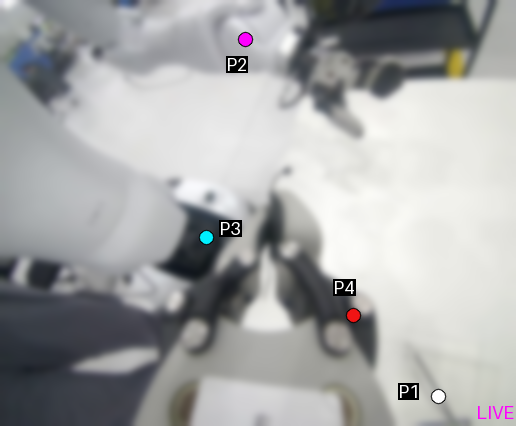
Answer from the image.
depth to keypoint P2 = 0.271 m.
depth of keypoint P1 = 0.207 m.
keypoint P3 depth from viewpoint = 0.882 m.
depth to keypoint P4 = 0.065 m.
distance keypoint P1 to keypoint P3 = 0.831 m.
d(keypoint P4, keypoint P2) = 0.353 m.
